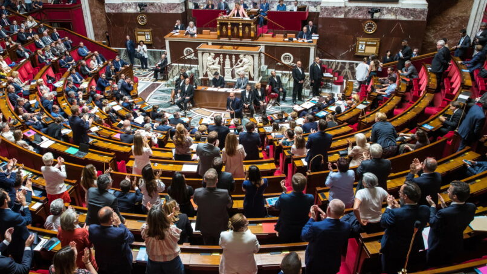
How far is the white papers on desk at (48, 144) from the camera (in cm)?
701.6
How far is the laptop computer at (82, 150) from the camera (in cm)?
655.1
